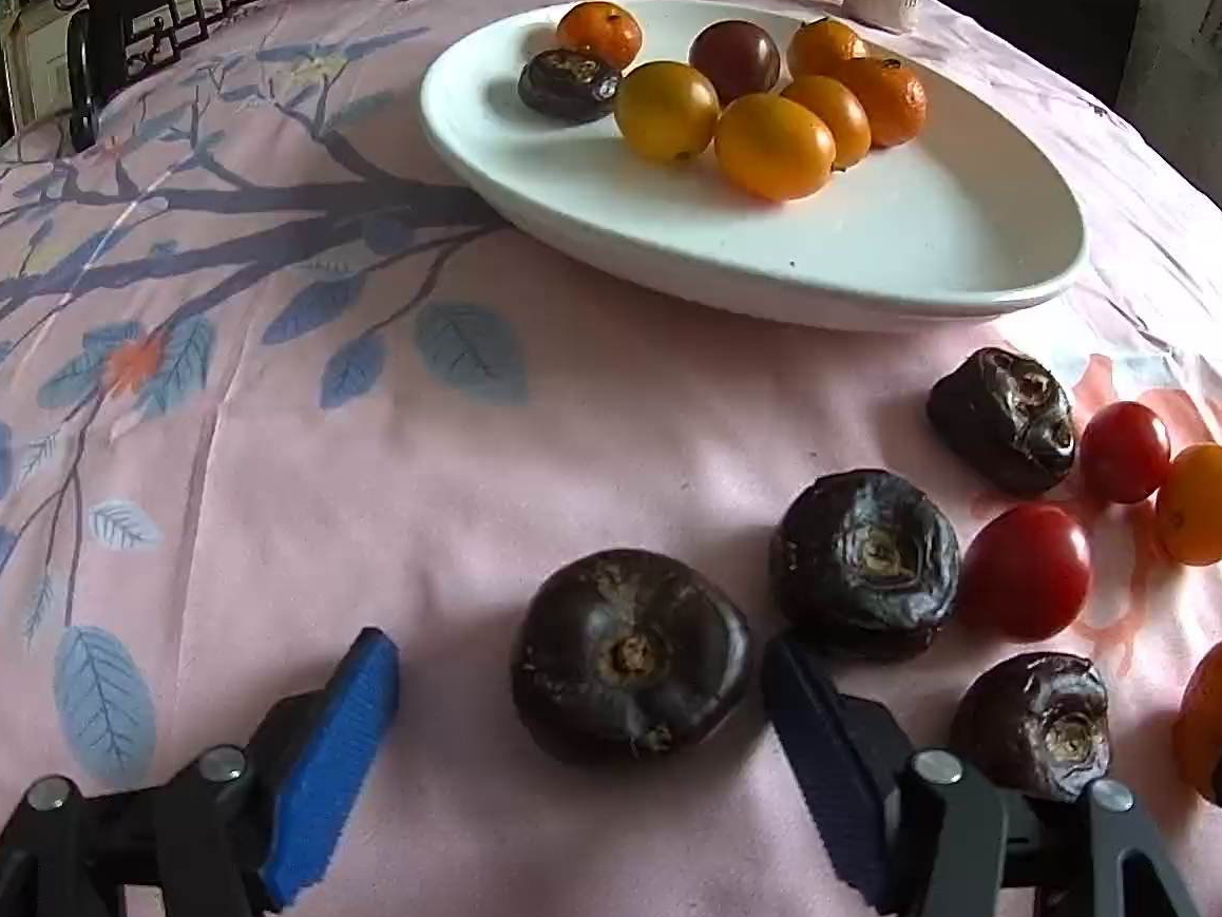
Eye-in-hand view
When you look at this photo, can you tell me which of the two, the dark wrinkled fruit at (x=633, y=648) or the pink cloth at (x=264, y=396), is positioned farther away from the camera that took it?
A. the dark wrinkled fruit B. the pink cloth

B

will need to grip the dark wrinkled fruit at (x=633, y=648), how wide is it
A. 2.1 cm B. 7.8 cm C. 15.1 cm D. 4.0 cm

D

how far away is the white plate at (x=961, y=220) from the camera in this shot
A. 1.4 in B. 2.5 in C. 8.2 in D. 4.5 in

C

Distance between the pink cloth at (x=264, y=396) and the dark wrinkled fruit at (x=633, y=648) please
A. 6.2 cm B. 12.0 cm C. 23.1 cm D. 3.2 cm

B

